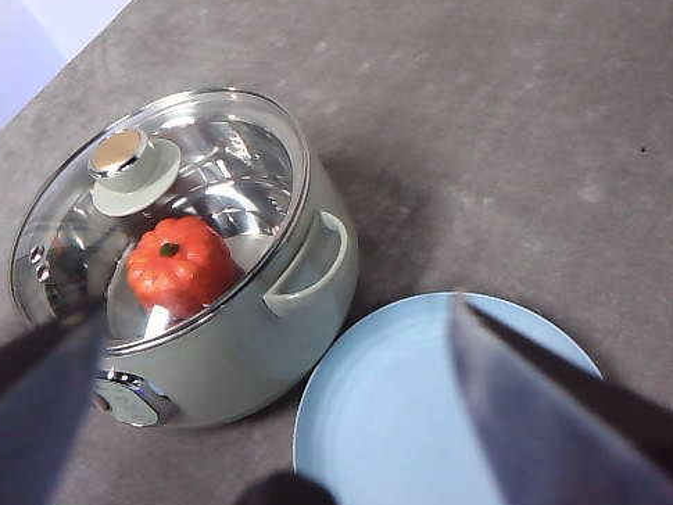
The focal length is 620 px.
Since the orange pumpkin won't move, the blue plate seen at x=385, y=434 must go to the left in the image to meet it.
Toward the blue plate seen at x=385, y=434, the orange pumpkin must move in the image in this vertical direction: down.
